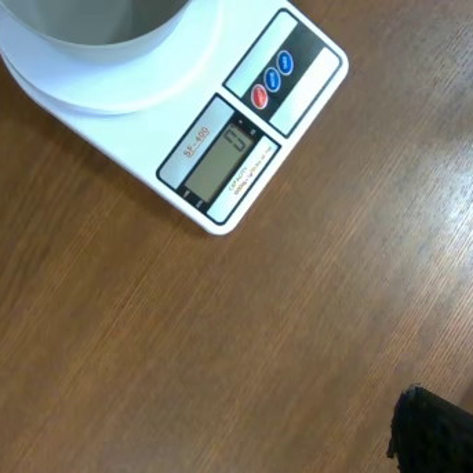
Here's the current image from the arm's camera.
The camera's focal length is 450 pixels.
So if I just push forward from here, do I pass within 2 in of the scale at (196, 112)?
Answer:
Yep
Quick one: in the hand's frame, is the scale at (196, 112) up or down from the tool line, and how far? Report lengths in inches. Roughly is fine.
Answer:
Up by 1 in
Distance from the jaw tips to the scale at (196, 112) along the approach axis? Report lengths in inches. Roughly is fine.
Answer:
9 in
